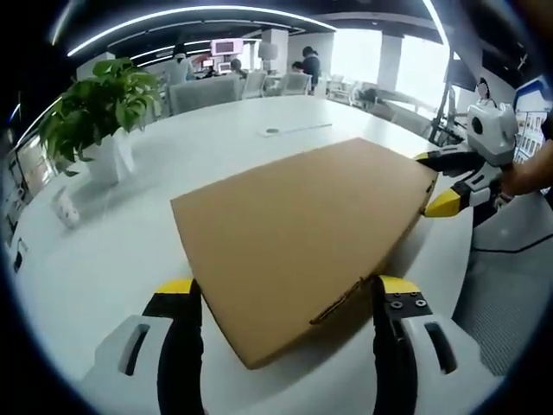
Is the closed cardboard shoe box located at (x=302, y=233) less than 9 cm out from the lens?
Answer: no
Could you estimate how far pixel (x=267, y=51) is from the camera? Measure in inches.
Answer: approximately 111.4 in
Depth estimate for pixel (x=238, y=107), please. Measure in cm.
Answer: approximately 79.5 cm
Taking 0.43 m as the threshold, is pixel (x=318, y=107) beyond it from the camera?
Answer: yes
